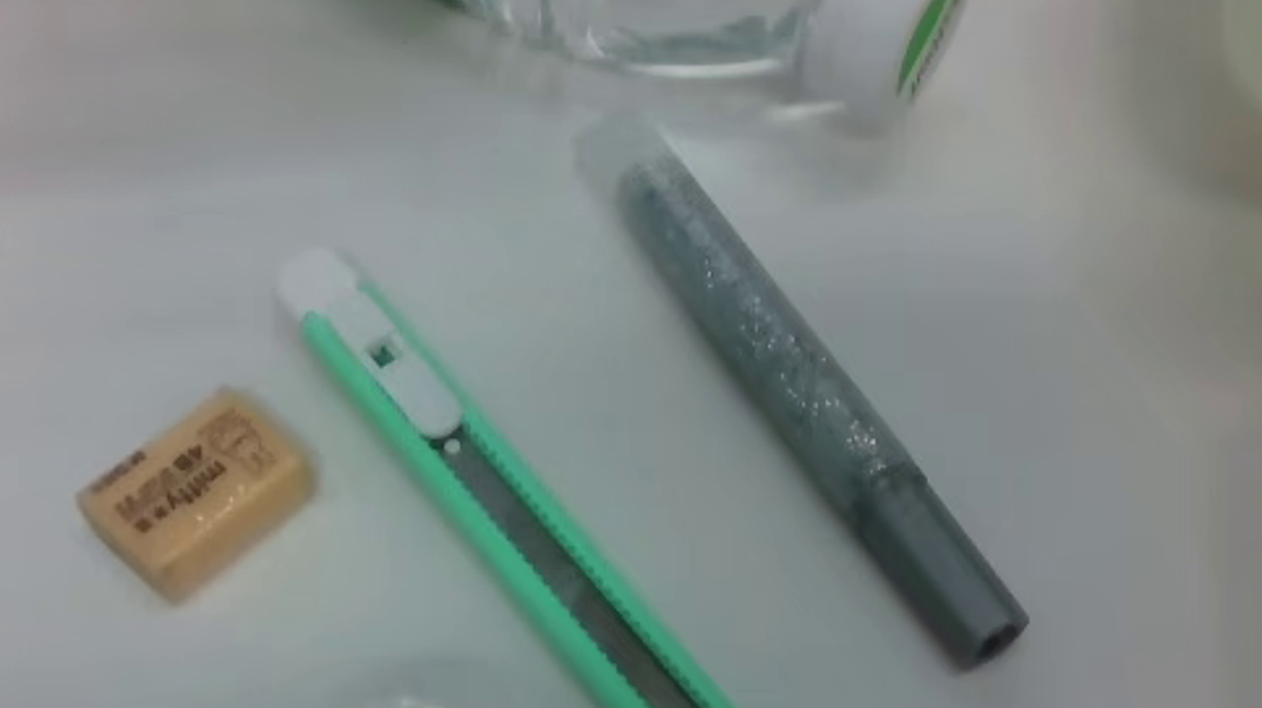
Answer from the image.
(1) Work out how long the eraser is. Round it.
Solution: Approximately 3 cm
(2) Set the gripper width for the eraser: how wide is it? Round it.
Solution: Approximately 2 cm
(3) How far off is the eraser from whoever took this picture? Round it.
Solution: Approximately 26 cm
